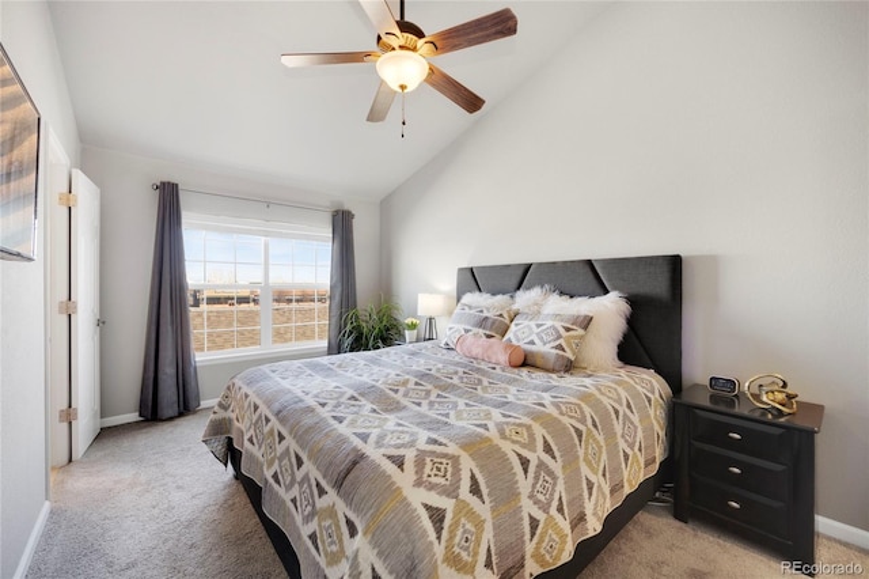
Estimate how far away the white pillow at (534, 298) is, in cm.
278.1
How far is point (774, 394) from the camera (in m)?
1.756
